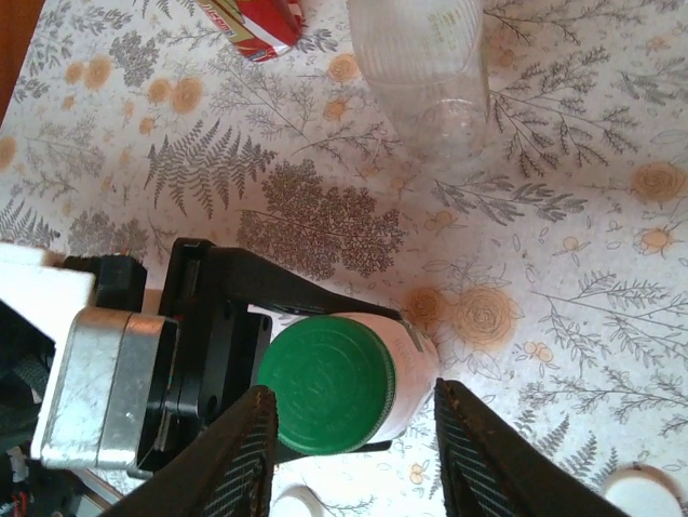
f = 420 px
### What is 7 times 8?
56

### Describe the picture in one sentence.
Black gripper fingers surround a green-lidded container above a floral-patterned surface, with a clear container and a red can nearby.

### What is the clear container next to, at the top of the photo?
A red can

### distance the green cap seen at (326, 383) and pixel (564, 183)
25.2 centimetres.

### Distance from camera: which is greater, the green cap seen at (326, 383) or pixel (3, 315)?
Pixel (3, 315).

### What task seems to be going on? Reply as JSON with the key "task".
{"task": "gripping a container with a lid"}

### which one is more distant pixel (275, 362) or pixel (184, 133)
Pixel (184, 133).

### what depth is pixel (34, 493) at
40.8 centimetres.

